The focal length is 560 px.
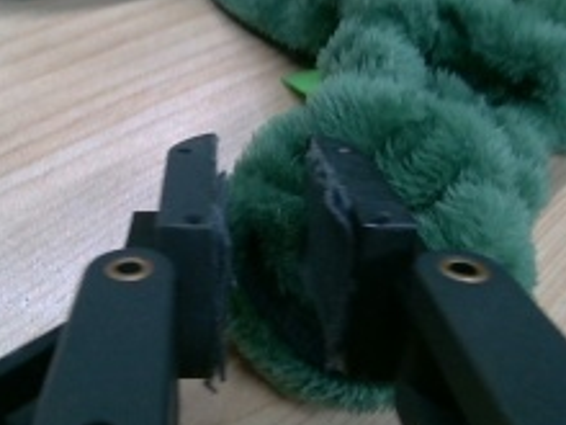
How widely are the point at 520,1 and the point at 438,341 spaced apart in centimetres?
13.5

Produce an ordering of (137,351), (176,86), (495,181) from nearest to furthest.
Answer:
(137,351) < (495,181) < (176,86)

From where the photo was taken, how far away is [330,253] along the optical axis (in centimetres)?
8.1

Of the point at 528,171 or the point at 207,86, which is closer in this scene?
the point at 528,171

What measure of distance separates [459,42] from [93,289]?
0.093 metres

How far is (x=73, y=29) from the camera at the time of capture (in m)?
0.132

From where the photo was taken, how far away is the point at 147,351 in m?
0.057

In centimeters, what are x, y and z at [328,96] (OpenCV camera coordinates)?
(0.7, -2.0, 9.8)

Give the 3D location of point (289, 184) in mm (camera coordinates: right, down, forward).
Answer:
(1, -5, 94)

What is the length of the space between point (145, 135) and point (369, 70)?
5.2 cm

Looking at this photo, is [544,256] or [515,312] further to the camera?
[544,256]

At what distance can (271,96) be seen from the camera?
0.146m

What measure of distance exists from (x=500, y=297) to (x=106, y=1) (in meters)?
0.121

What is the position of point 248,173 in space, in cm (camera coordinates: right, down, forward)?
(-0.6, -0.7, 9.4)

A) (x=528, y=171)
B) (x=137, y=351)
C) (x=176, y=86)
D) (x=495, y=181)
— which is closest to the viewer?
(x=137, y=351)

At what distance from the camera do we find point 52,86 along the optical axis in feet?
0.399

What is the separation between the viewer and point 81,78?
0.413 feet

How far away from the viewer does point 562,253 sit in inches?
6.11

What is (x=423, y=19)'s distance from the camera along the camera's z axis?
0.116 m

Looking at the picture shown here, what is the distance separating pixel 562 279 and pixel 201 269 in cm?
11.1

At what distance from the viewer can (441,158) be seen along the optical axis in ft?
0.314
